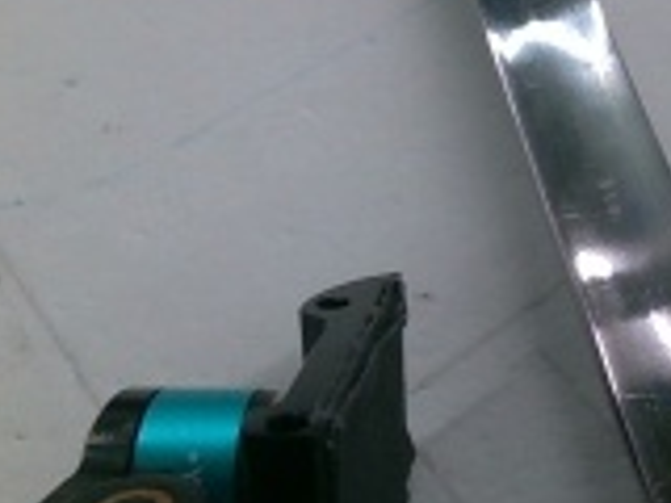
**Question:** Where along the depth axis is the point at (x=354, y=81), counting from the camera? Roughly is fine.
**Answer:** About 139 mm.

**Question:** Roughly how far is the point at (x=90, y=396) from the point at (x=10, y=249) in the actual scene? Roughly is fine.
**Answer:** Estimated: 25 mm.

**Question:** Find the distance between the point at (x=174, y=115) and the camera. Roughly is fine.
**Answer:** About 140 mm.

